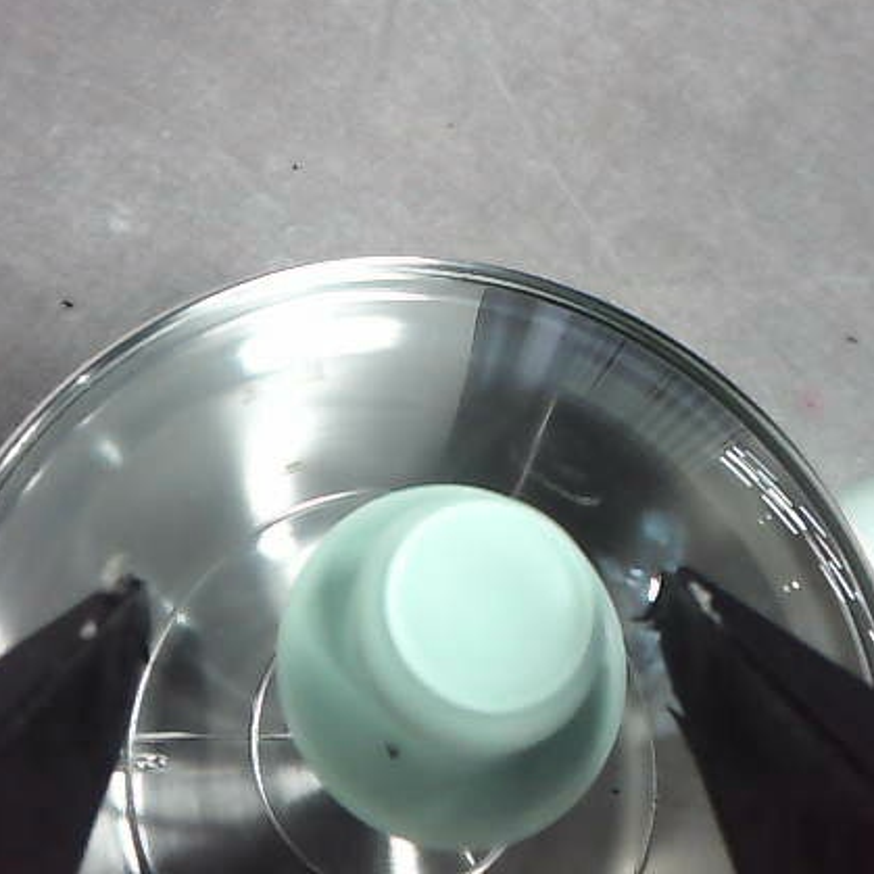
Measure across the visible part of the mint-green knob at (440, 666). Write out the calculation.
Real span: about 4.9 cm
Edges: (276, 644), (625, 691)
Span in the image = sqrt((625 - 276)^2 + (691 - 644)^2) = 352 px
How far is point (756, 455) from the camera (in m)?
0.18
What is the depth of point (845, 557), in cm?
17.0
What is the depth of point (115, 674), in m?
0.11
